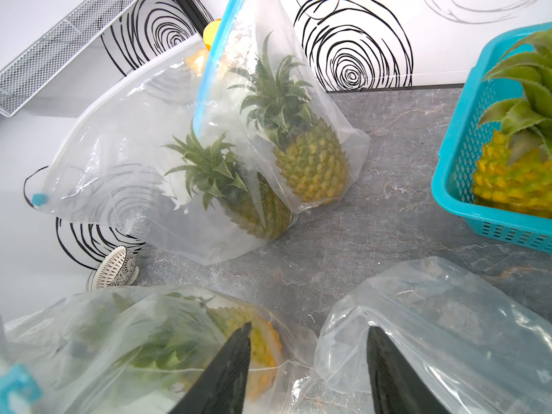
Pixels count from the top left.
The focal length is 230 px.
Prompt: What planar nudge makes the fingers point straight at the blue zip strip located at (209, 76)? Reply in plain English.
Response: The move is 0.116 m to the left and 0.093 m up.

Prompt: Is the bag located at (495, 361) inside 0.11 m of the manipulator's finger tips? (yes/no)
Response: No.

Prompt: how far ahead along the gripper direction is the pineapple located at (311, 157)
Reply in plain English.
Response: 0.271 m in the pointing direction.

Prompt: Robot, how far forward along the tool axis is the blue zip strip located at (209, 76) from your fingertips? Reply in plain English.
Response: The blue zip strip located at (209, 76) is 0.238 m ahead.

